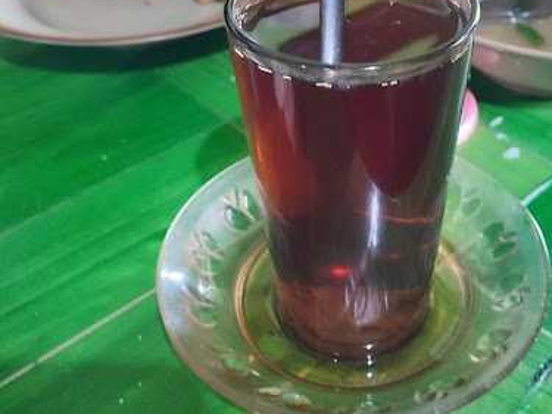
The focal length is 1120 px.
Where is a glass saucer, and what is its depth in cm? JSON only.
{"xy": [340, 391], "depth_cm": 45.2}
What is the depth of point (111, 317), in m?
0.494
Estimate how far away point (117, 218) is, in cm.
54.2
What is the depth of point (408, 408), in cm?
44.1
